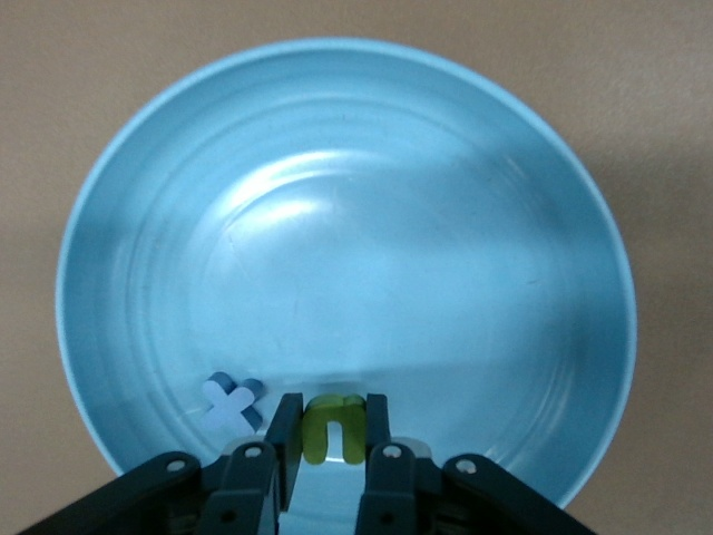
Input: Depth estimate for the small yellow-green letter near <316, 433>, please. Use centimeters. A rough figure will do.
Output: Approx. 15 centimeters.
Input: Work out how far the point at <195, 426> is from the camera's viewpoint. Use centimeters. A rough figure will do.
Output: Approx. 18 centimeters.
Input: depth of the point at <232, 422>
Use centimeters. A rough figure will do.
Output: Approx. 18 centimeters.
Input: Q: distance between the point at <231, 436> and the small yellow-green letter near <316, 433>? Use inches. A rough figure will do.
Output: Approx. 2 inches.
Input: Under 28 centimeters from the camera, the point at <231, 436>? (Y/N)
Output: Y.
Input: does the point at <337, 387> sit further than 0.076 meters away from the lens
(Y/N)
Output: Y.
